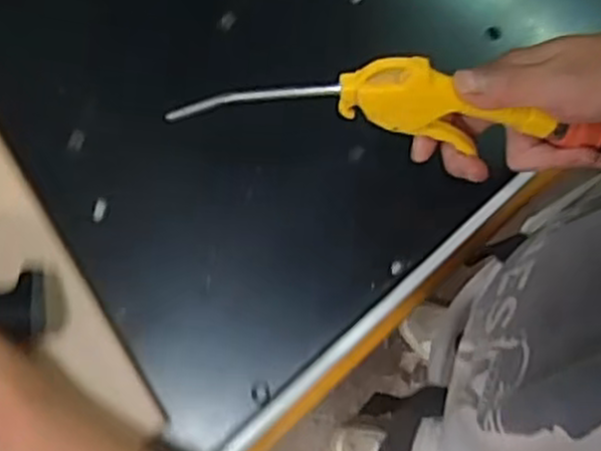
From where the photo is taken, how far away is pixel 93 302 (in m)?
0.513

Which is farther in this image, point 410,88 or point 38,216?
point 38,216

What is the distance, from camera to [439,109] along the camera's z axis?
42.8 cm

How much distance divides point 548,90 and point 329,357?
226mm

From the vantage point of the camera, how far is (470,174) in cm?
47.4

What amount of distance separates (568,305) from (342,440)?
1037 mm

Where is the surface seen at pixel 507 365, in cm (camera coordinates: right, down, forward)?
(12.2, 8.2, 45.0)

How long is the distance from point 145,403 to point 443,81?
27.2cm

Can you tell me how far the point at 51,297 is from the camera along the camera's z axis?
0.507 meters

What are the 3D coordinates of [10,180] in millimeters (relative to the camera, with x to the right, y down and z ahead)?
(-196, -31, 527)

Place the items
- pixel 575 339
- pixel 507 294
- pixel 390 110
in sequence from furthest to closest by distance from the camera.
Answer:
pixel 507 294
pixel 390 110
pixel 575 339

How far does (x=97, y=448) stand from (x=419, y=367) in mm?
1125

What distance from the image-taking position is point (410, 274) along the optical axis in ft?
1.747

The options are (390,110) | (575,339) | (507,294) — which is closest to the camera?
(575,339)

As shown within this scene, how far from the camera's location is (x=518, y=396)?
42.0cm

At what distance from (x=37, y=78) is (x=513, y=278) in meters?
0.468

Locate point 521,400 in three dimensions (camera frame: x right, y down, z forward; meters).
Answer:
(0.120, 0.095, 0.416)

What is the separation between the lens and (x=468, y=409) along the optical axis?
0.477 metres

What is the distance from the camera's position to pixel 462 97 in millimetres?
418

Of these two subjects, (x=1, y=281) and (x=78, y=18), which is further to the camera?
(x=78, y=18)

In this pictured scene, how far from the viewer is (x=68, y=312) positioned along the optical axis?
505 millimetres

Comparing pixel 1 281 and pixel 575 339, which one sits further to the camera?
pixel 1 281

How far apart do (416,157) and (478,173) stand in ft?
0.129
